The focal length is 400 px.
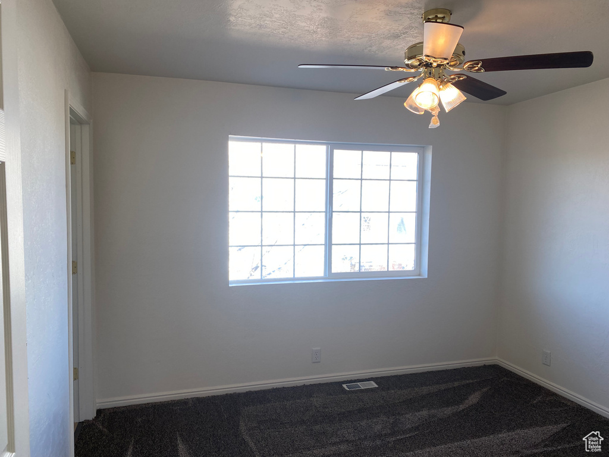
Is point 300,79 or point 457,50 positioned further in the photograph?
point 300,79

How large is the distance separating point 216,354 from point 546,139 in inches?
128

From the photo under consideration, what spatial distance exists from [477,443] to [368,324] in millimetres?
1219

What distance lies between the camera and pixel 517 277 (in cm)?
362

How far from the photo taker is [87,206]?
2.68m

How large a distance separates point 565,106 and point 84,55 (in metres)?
3.51

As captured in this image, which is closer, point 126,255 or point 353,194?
point 126,255

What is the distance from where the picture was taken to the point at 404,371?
355cm

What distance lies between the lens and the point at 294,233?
11.1ft

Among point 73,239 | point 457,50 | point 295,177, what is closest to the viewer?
point 457,50

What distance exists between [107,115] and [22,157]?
1577 mm

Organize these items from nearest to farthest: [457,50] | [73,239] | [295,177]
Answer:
[457,50]
[73,239]
[295,177]

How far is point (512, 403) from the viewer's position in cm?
302

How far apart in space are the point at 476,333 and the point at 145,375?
294 cm

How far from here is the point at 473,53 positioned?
7.74 ft

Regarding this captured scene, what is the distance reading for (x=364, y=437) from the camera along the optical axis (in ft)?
8.39

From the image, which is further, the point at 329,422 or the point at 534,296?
the point at 534,296

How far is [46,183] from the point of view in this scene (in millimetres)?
1733

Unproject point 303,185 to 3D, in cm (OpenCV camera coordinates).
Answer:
(-1, -36, 339)

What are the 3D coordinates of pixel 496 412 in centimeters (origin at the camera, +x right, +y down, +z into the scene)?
(139, 134, 288)

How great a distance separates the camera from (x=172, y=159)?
2969 mm

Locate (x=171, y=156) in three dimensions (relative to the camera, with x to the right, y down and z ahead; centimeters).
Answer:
(-99, -54, 296)

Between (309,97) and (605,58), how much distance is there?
198 centimetres
